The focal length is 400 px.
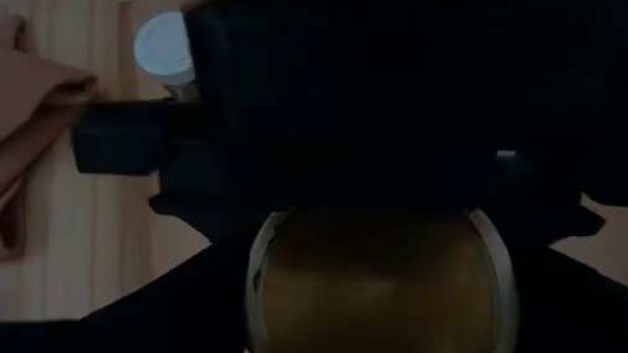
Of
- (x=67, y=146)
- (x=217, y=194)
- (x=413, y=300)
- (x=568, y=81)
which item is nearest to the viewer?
(x=568, y=81)

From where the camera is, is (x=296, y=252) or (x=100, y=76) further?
(x=100, y=76)

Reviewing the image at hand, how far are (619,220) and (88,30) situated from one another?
1.590ft

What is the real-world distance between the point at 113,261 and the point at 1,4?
0.971 ft

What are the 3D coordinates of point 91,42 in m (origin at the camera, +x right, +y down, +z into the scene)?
(-0.209, -0.126, 0.384)

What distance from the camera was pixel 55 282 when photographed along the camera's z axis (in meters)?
0.33

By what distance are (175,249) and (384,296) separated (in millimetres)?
269

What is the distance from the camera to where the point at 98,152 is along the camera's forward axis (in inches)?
4.77

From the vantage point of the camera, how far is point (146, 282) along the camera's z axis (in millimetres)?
317

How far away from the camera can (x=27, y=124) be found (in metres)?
0.34

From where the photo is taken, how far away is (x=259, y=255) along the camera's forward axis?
0.289 ft

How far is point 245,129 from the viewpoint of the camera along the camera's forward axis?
6.4 centimetres

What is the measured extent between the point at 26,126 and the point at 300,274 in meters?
0.35

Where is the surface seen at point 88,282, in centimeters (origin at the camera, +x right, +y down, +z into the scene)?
(-17.6, 8.4, 32.2)

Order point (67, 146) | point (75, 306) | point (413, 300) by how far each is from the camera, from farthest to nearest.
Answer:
point (67, 146)
point (75, 306)
point (413, 300)

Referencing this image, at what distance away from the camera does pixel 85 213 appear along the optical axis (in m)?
0.34

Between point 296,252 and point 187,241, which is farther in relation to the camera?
point 187,241

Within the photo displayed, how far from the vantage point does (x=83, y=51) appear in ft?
1.25

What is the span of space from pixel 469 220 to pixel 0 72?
1.314ft

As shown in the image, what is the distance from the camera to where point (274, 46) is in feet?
0.19

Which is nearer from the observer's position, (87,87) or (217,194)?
(217,194)

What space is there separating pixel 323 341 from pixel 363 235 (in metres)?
0.02

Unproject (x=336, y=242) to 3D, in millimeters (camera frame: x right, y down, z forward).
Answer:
(5, 14, 88)
